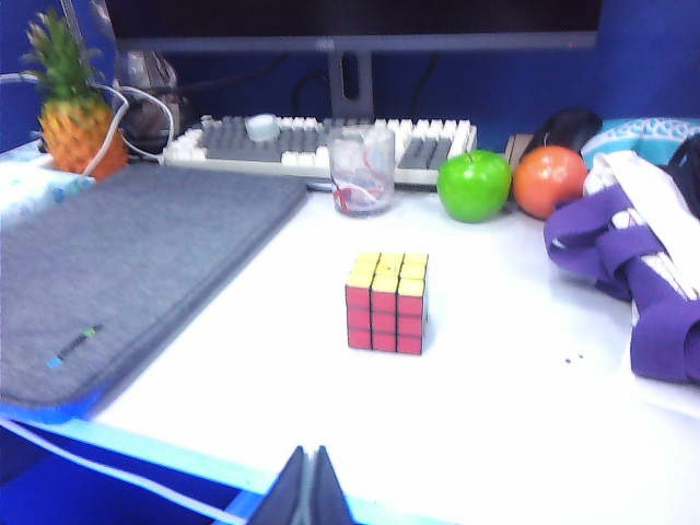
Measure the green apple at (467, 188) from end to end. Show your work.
True size ≈ 7.8 cm
Edge pixels: (440, 198), (511, 174)
Apparent size = √((511 − 440)² + (198 − 174)²) = 75 px
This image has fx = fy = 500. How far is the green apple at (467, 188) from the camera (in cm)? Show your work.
Depth = focal length × true size / apparent size = 500 × 7.8 / 75 = 52.0 cm
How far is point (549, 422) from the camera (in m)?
0.311
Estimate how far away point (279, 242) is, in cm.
53.8
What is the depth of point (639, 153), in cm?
56.1
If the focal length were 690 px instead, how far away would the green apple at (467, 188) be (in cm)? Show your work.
Depth = focal length × true size / apparent size = 690 × 7.8 / 75 = 71.8 cm
